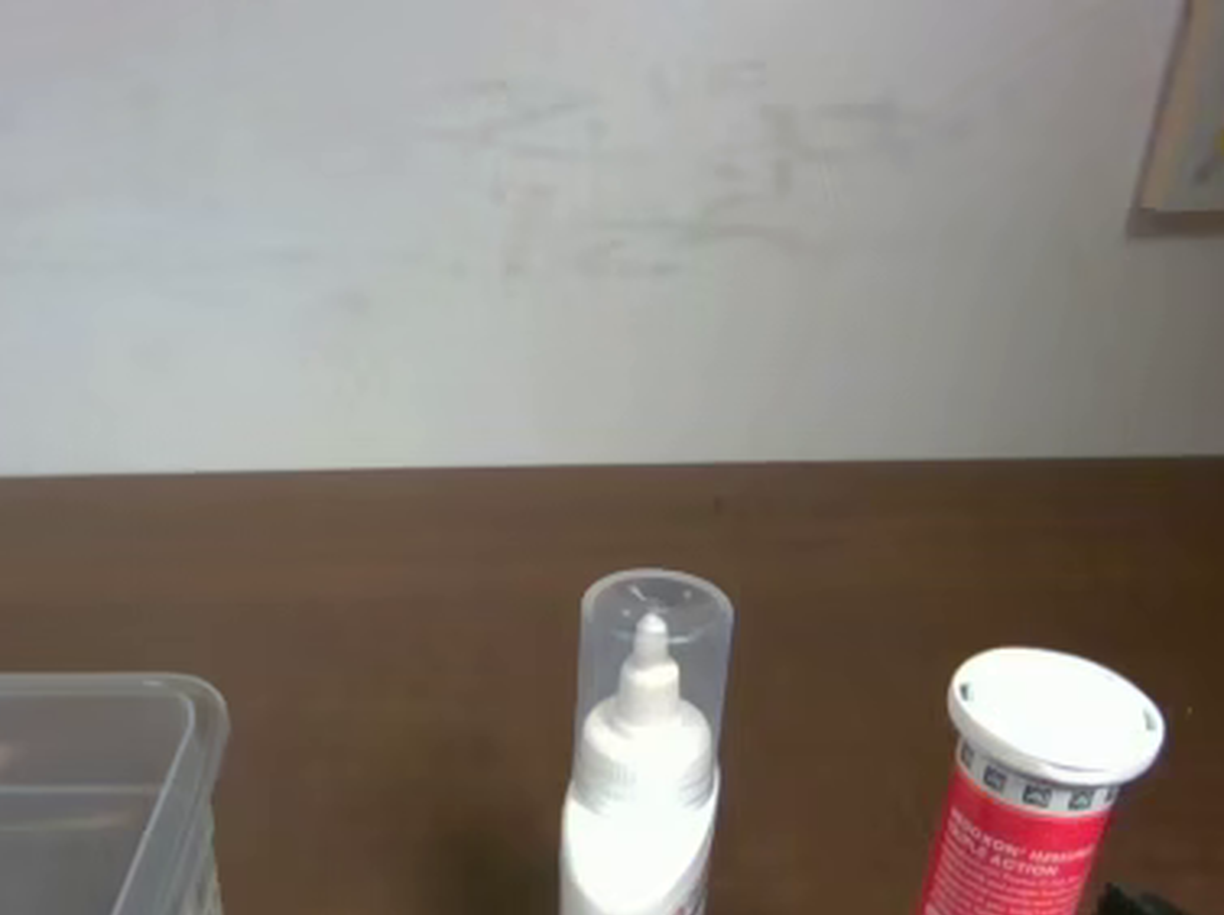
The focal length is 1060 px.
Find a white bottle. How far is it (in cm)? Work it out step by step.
Location: (641, 806)
Edges: (562, 878), (701, 893)
Apparent size = √((701 − 562)² + (893 − 878)²) = 140 px
Physical size ≈ 2.9 cm
Depth = focal length × physical size ÷ apparent size = 1060 × 2.9 ÷ 140 = 22.0 cm
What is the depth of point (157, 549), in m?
0.55
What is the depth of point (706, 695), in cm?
21.9
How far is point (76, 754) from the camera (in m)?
0.27
